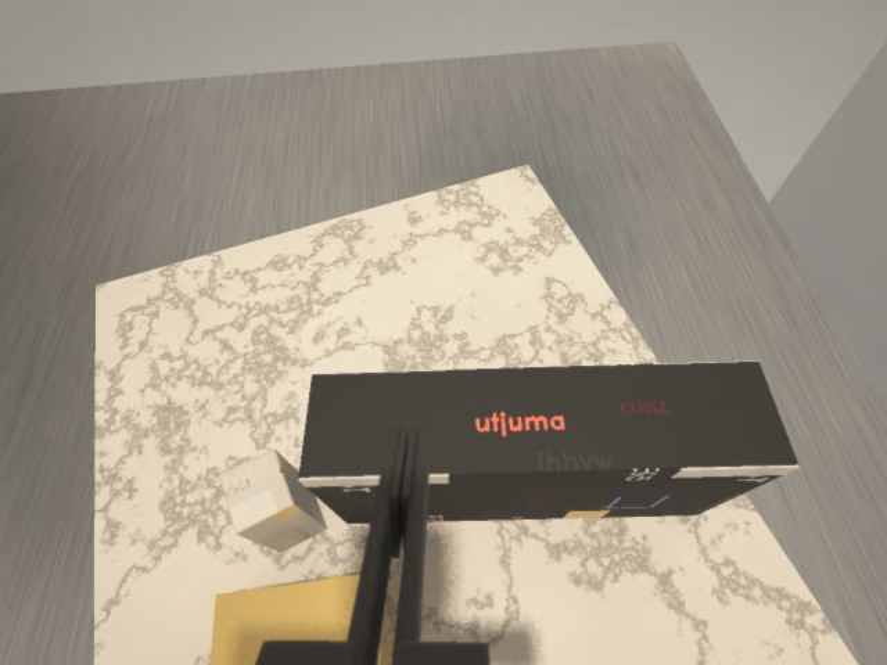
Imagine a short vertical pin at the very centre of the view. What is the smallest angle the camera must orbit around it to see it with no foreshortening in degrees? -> 59
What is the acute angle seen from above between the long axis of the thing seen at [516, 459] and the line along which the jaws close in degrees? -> 2
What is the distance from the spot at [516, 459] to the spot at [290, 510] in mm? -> 115
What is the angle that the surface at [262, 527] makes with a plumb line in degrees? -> 1
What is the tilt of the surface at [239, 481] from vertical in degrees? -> 90
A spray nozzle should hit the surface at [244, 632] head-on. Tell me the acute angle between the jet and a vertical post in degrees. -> 0
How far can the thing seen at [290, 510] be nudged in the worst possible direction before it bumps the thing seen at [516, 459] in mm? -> 12
